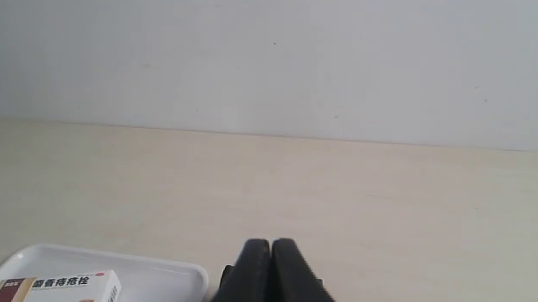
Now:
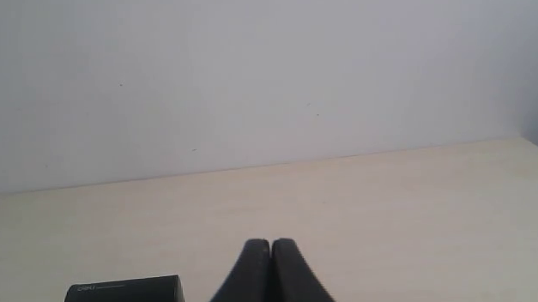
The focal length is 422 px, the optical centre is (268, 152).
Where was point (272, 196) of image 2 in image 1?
[414, 185]
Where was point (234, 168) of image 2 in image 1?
[374, 140]
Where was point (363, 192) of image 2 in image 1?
[525, 201]
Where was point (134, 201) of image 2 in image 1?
[271, 161]
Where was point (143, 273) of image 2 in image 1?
hidden
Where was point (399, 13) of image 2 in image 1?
out of view
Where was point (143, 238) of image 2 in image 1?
[280, 206]
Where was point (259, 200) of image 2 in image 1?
[400, 186]
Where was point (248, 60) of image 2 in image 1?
[414, 29]
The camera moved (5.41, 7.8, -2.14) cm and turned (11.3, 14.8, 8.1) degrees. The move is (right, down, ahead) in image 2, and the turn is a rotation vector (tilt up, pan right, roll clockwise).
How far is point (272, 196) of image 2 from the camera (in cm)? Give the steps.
Match in image 1: (414, 185)
Lens distortion: small
With the camera's turn undone = (414, 185) rotated by (-11.3, -14.8, -8.1) degrees = (311, 254)
Parallax in y = 254 − 196 = 58 px
Pixels from centre = 254 − 152 = 102 px
Depth = (focal length × move down − pixels from centre × move ahead) ÷ parallax = (422 × 7.8 − 102 × (-2.14)) ÷ 58 = (3291.6 − (-218.28)) ÷ 58 = 3509.88 ÷ 58 = 60.5 cm
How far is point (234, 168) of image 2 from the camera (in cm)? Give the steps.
Match in image 1: (374, 140)
Lens distortion: small
With the camera's turn undone = (374, 140) rotated by (-11.3, -14.8, -8.1) degrees = (267, 216)
Parallax in y = 216 − 168 = 48 px
Pixels from centre = 216 − 152 = 64 px
Depth = (focal length × move down − pixels from centre × move ahead) ÷ parallax = (422 × 7.8 − 64 × (-2.14)) ÷ 48 = (3291.6 − (-136.96)) ÷ 48 = 3428.56 ÷ 48 = 71.4 cm
